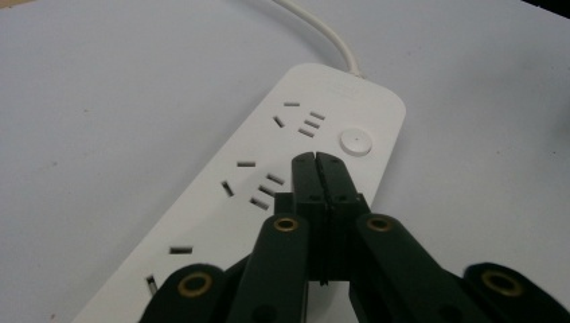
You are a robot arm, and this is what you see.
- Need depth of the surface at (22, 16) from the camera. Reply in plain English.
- The depth of the surface at (22, 16) is 22.5cm.
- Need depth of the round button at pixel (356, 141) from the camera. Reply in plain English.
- The depth of the round button at pixel (356, 141) is 13.0cm.
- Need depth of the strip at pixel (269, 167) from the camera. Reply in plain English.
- The depth of the strip at pixel (269, 167) is 12.1cm.
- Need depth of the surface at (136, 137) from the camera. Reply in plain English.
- The depth of the surface at (136, 137) is 16.4cm.
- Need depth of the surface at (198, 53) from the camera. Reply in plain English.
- The depth of the surface at (198, 53) is 21.2cm.
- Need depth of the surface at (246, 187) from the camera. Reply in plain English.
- The depth of the surface at (246, 187) is 11.5cm.
